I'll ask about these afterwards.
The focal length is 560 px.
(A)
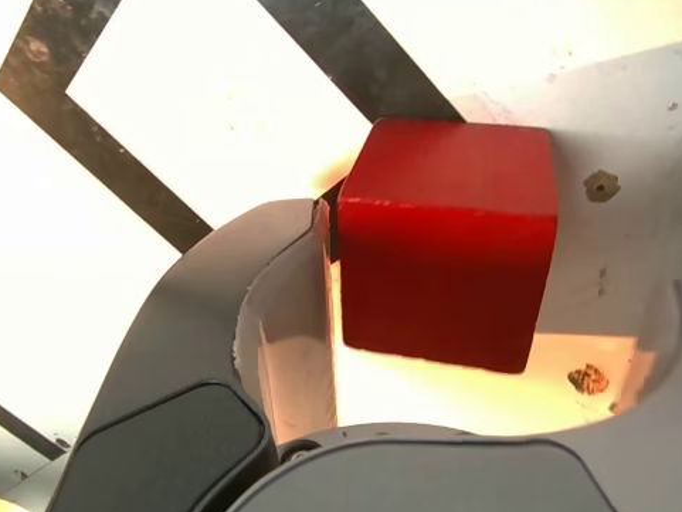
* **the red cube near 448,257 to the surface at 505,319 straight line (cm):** 1.7
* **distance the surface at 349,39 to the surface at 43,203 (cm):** 12.0
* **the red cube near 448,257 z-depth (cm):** 10.2
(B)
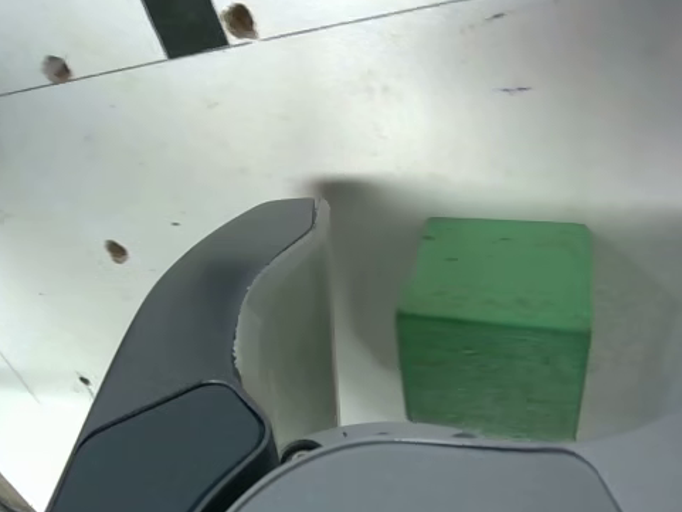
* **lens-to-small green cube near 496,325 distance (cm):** 11.4
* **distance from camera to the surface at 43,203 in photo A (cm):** 18.1
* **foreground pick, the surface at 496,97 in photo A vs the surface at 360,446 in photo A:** surface at 360,446 in photo A
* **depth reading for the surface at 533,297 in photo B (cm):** 11.8
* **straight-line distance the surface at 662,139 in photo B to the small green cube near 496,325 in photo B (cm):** 5.5
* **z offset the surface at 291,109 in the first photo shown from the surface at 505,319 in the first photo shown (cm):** 3.4
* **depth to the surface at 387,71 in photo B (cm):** 13.1
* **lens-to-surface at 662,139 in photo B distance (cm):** 12.1
